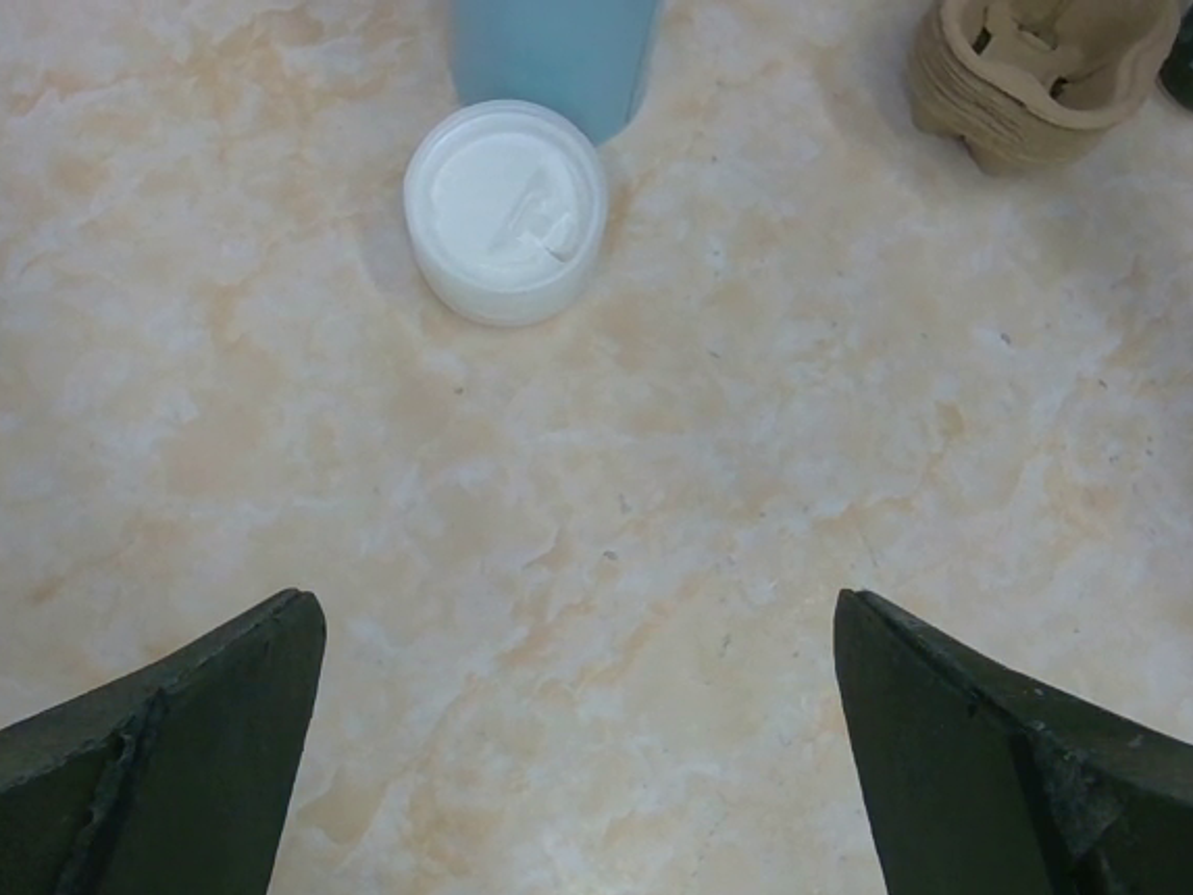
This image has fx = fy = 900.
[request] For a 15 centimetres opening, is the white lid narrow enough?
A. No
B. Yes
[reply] B.
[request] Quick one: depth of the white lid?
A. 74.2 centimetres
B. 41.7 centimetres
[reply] B.
